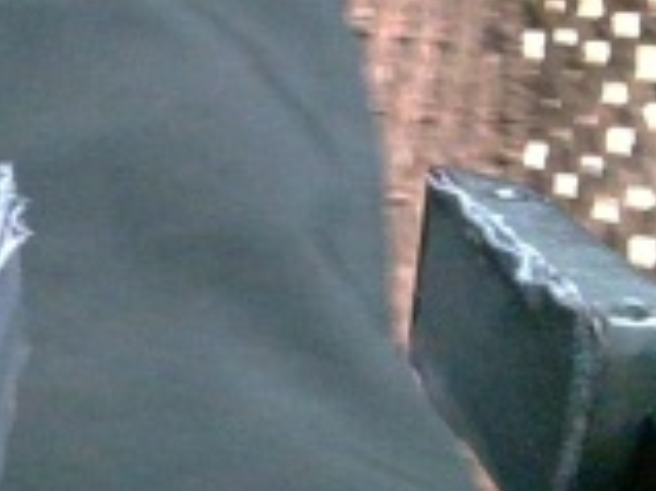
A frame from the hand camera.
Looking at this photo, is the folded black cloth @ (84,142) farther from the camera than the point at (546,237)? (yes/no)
yes

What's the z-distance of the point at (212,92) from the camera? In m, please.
0.177 metres

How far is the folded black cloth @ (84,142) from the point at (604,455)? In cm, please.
11.3 centimetres

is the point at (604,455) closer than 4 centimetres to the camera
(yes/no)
no

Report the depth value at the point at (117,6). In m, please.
0.174 metres

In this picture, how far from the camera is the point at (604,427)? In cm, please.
8.2 centimetres

